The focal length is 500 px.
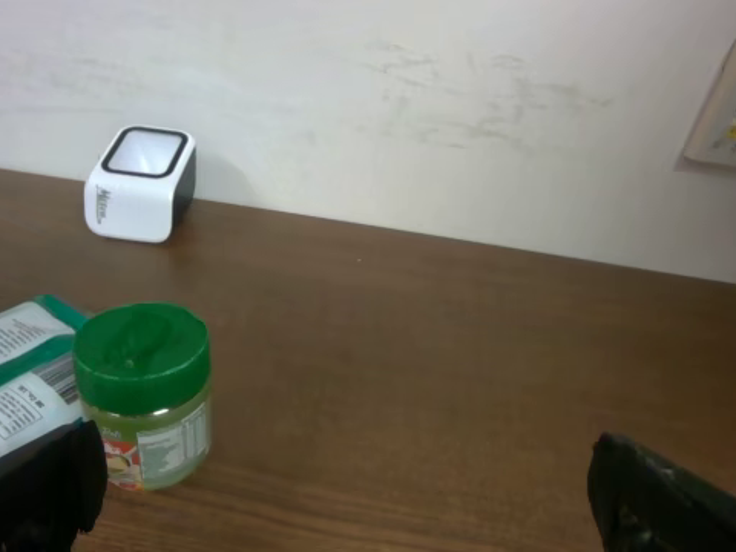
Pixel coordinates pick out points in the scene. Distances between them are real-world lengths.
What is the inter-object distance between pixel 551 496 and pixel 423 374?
12.2cm

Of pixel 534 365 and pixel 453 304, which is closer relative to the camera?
pixel 534 365

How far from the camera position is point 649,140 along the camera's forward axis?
570mm

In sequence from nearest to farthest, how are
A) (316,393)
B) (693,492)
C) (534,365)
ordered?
(693,492) → (316,393) → (534,365)

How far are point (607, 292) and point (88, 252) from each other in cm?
55.7

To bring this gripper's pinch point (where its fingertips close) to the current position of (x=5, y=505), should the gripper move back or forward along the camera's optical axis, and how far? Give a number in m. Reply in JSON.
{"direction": "back", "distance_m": 0.027}

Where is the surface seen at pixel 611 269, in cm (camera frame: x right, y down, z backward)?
(30.0, -0.9, -63.5)

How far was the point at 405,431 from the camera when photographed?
1.109ft

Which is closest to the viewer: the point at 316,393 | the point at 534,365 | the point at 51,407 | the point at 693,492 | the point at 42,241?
the point at 693,492

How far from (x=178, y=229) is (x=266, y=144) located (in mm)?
146

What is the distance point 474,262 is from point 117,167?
40.4 cm

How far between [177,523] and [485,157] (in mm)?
489

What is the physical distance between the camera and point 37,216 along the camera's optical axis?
518 mm

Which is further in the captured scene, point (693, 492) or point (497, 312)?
point (497, 312)

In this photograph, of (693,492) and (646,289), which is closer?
(693,492)

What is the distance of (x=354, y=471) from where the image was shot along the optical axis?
303 mm

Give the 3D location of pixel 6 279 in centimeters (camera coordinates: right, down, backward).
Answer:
(-31.6, 0.3, -41.2)

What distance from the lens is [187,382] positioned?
0.795 ft

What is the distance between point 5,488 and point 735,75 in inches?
26.29

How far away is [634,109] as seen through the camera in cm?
55.6

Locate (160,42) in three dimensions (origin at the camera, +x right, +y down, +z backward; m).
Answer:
(-0.233, -0.263, -0.541)

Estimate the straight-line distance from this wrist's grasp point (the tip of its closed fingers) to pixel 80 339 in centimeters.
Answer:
20.0

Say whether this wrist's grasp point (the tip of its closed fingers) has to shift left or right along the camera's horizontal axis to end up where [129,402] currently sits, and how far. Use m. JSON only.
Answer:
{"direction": "left", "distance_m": 0.107}

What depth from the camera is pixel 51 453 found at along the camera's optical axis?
0.079 metres

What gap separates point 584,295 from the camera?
0.560 m

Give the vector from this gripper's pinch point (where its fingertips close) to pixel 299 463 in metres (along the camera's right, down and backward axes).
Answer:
(-0.035, 0.079, -0.206)

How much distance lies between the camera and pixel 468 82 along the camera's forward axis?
54.9cm
